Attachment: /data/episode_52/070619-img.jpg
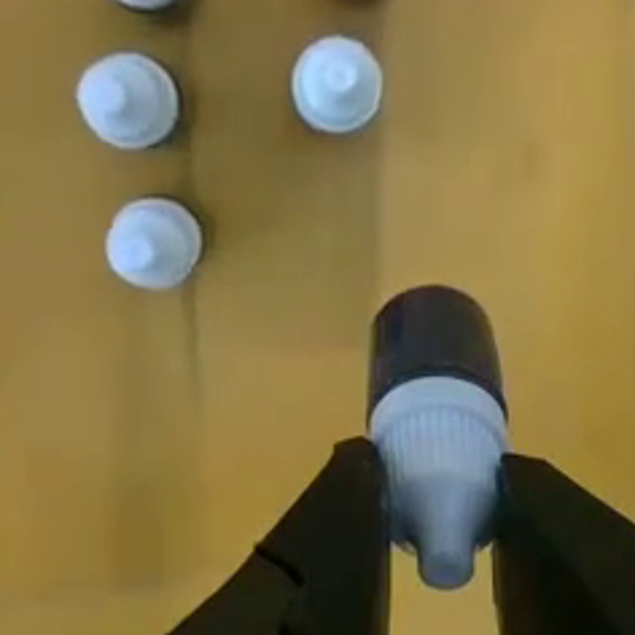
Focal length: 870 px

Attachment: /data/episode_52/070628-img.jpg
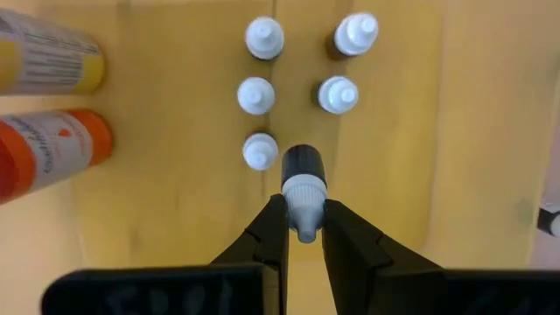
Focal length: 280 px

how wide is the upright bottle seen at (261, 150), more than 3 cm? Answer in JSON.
{"answer": false}
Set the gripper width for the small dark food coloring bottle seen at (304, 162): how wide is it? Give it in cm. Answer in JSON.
{"answer_cm": 1.6}
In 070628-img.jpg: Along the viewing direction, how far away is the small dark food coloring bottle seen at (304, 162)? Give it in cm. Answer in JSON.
{"answer_cm": 11.6}
